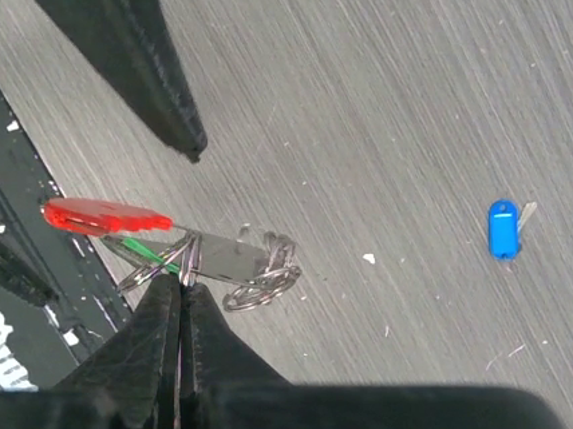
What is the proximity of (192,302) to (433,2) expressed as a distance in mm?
413

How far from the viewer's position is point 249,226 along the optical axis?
46.8 centimetres

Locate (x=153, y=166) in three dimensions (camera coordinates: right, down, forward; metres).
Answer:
(-0.105, -0.038, 0.447)

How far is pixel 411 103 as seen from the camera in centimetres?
47.7

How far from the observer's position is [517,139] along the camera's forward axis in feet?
1.630

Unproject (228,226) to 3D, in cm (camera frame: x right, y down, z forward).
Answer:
(-4.8, 1.0, 46.5)

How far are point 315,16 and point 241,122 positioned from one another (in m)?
0.097

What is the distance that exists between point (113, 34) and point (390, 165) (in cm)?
37.8

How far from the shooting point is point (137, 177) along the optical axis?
446 millimetres

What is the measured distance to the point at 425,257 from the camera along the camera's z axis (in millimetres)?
499

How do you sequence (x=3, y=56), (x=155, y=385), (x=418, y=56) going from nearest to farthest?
(x=155, y=385) < (x=3, y=56) < (x=418, y=56)

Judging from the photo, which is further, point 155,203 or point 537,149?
point 537,149

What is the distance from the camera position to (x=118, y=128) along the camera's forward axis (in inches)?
17.25

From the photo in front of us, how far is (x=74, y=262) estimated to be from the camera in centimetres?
44.7

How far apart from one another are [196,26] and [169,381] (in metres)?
0.397

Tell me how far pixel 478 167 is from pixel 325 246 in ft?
0.451

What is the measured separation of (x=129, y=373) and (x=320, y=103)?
400 millimetres

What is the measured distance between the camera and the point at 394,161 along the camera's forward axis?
48.1 cm

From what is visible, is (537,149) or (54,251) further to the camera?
(537,149)

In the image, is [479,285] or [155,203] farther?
[479,285]

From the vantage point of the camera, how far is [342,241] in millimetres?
484

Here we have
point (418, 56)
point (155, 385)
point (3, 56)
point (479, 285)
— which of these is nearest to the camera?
point (155, 385)

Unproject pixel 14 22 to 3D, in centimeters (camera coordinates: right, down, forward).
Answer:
(-20.5, -14.7, 41.2)
